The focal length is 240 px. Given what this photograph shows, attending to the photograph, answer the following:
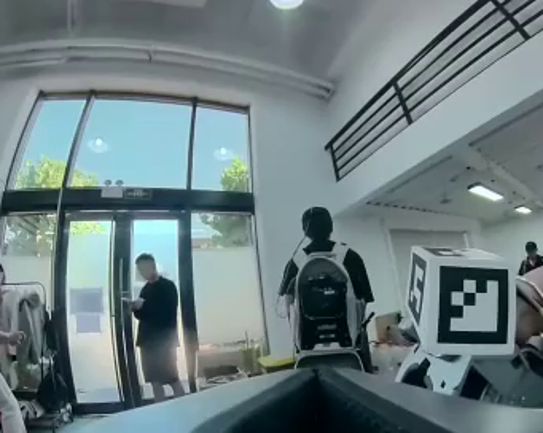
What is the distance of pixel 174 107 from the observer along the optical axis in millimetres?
4534

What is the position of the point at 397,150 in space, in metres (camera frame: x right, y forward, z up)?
(1.757, 3.134, 0.997)

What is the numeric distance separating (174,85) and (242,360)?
4.847 metres

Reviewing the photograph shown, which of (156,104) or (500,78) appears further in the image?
(156,104)

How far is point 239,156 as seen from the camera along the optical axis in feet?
15.075

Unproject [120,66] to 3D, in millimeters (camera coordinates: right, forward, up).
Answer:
(-2870, 3974, 2830)

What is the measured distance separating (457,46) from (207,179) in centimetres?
426.1

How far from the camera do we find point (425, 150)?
105.70 inches

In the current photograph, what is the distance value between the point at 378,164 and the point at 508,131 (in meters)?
1.992

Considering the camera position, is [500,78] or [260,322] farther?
[260,322]

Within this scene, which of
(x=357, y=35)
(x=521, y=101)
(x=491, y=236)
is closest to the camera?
(x=521, y=101)

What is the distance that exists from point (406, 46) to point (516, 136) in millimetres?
2195

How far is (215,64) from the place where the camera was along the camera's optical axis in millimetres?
4347

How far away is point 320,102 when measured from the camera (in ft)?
17.872

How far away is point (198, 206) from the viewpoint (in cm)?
391.4

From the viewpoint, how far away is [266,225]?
13.412 feet

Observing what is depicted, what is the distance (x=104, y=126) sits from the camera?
154.95 inches

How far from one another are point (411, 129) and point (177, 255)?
3.807 meters

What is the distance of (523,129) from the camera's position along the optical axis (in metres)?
2.208

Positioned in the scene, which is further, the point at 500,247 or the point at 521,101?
the point at 500,247

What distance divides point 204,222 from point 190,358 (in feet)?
6.874

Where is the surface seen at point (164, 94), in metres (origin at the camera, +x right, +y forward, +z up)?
(-2.117, 4.501, 2.391)

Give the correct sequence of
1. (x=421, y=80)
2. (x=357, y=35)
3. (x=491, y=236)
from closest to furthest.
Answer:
(x=421, y=80) < (x=357, y=35) < (x=491, y=236)
